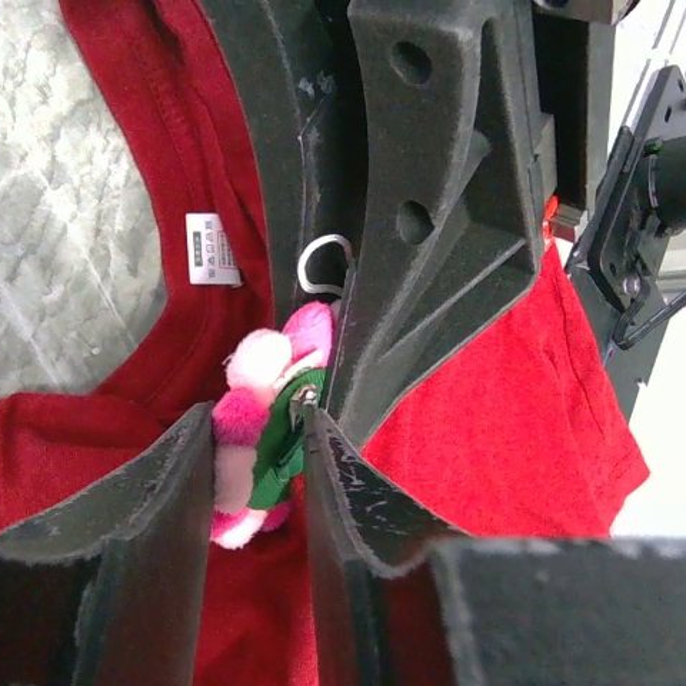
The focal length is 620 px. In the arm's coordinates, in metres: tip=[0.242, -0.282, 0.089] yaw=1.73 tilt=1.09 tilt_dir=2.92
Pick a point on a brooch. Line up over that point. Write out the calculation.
Brooch: at (262, 370)
Going straight down, the gripper lands at: (260, 419)
Offset right in the picture ≈ -0.006 m
Offset up in the picture ≈ 0.011 m
Picture right, in the arm's axes = (cos(yaw), sin(yaw)) = (cos(1.73), sin(1.73)) = (-0.159, 0.987)
Picture up, in the arm's axes = (-sin(yaw), cos(yaw)) = (-0.987, -0.159)
Move = offset right × picture right + offset up × picture up = -0.006 × (-0.159, 0.987) + 0.011 × (-0.987, -0.159) = (-0.010, -0.008) m
Target = tip + move = (0.242, -0.282) + (-0.010, -0.008) = (0.232, -0.290) m
Length of the move = √((-0.010)² + (-0.008)²) = 0.013 m
Lined up before the move (within 0.02 m)? 0.013 < 0.02, so yes
